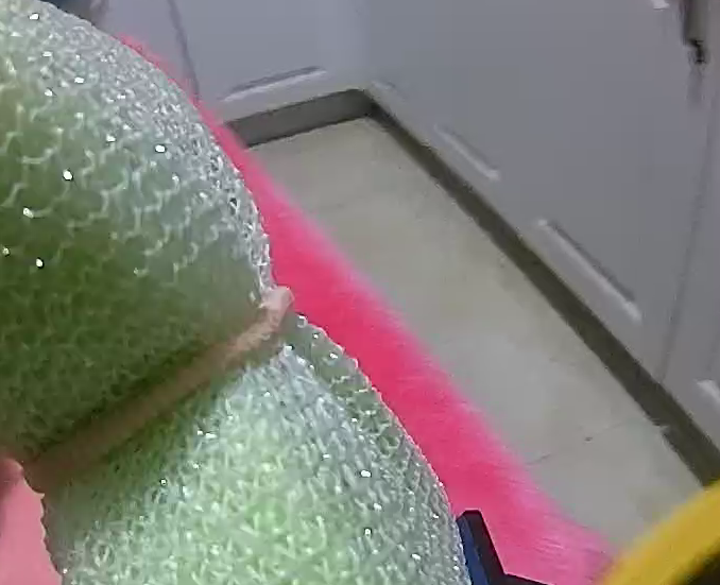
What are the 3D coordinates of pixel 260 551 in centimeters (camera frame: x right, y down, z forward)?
(-1.0, 2.5, 5.9)

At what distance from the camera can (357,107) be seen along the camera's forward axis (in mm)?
1757

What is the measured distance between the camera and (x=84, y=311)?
6.1 centimetres

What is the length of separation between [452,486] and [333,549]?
0.131 m

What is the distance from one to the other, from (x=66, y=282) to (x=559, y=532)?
159mm

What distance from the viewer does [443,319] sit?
1.105 meters

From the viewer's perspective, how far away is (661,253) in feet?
2.324

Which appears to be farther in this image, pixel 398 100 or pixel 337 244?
pixel 398 100

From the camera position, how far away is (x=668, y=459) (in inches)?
31.75

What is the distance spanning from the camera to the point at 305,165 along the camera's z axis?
161.3 cm

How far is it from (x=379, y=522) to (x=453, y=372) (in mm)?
961

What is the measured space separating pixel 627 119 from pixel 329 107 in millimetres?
1148

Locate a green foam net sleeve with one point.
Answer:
(109, 309)

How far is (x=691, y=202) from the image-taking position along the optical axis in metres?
0.628

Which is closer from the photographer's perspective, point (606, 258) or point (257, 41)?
point (606, 258)

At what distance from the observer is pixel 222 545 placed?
59 millimetres

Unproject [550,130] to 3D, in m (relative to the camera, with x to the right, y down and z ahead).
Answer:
(0.266, -0.233, 0.876)

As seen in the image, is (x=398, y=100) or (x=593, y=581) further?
(x=398, y=100)
